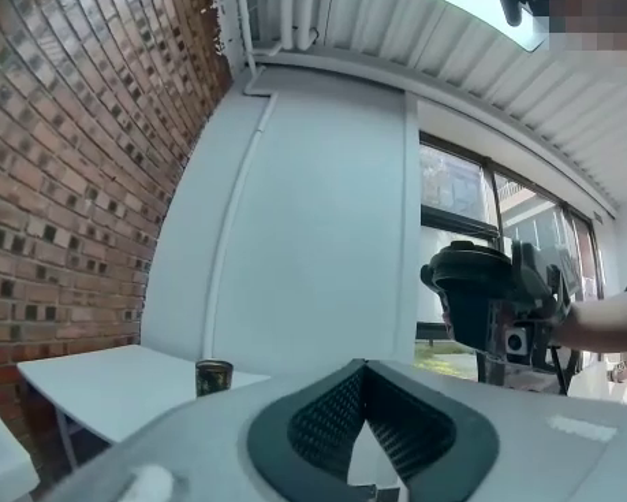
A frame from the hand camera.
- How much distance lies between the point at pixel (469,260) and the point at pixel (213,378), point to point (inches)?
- Approximately 19.2 inches.
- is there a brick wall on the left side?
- yes, there is
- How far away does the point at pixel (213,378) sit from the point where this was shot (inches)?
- Approximately 14.9 inches.
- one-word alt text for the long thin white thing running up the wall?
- Pipe
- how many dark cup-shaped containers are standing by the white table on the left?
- just one
